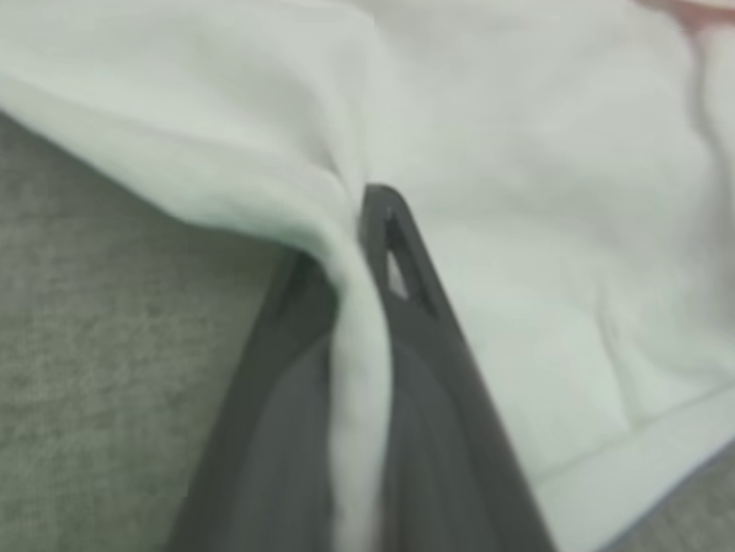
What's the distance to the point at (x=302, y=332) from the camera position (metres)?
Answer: The depth is 0.078 m.
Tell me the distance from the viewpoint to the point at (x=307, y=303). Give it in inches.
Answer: I'd estimate 3.2 in.
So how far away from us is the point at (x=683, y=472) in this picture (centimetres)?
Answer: Looks like 10.3 cm.
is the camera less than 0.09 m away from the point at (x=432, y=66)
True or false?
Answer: False.
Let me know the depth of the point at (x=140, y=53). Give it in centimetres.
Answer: Somewhere near 10.3 cm.
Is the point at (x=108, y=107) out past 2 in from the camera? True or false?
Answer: True.
